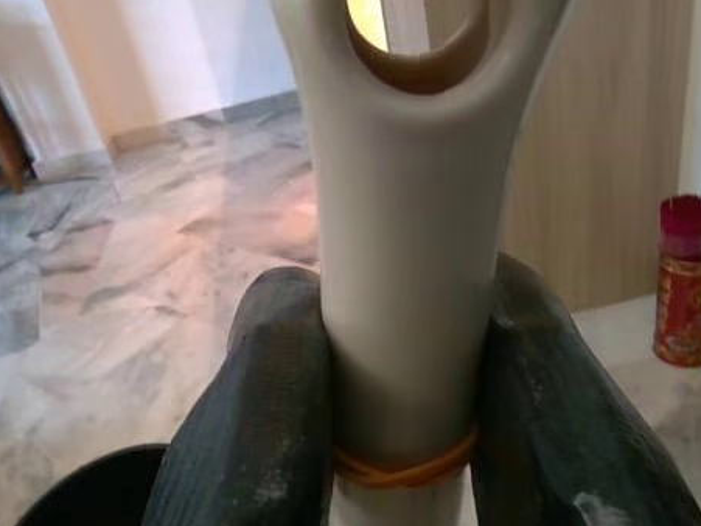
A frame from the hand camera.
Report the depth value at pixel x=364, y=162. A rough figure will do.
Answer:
6 cm
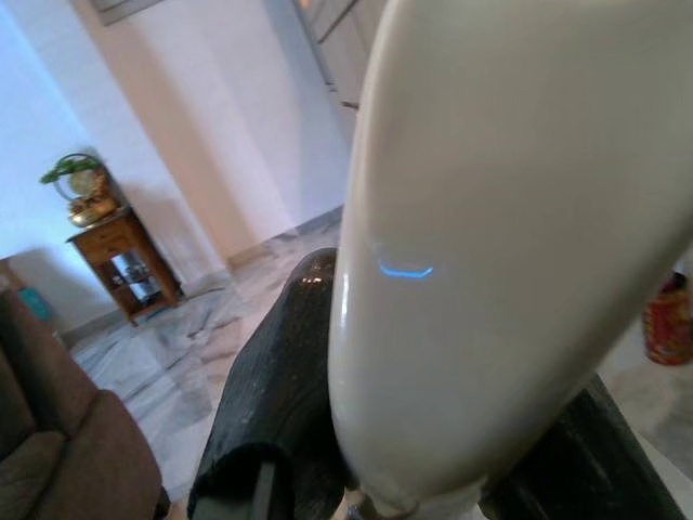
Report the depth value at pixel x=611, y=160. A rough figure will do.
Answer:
5 cm
